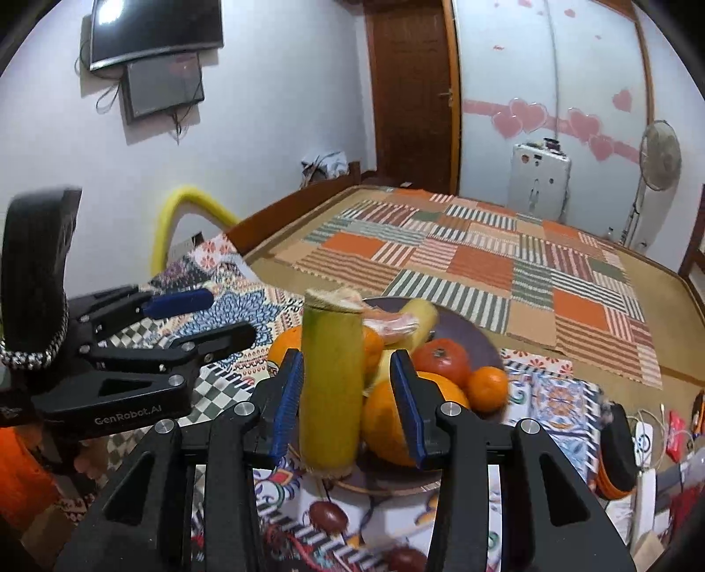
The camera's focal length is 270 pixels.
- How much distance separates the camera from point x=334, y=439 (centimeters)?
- 13.5 centimeters.
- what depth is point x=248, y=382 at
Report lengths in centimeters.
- 24.0 centimeters.
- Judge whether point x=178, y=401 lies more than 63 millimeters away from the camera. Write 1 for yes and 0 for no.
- 1
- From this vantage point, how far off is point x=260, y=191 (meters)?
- 1.550 meters.
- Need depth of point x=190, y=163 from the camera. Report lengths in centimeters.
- 107.7 centimeters.
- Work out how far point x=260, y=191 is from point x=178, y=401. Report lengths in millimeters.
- 1666 millimeters.
